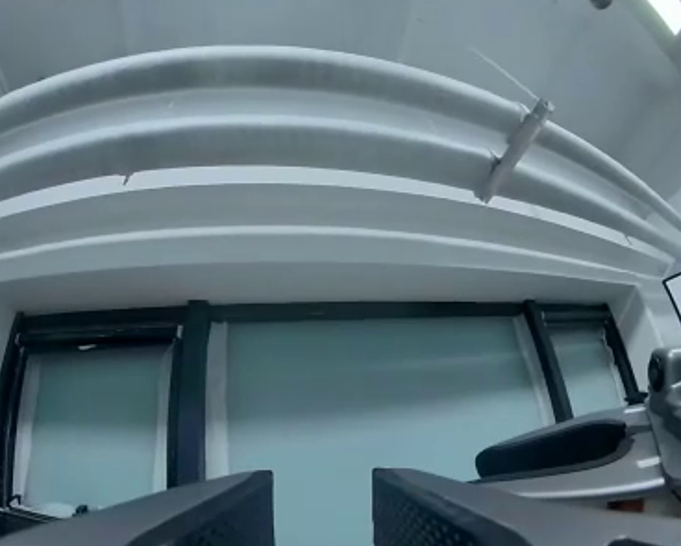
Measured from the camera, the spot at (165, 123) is 0.679 meters away.
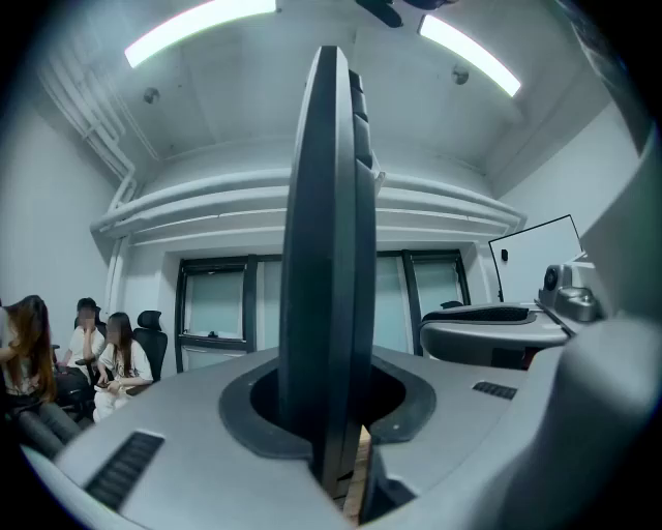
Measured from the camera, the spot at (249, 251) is 1.415 meters away.
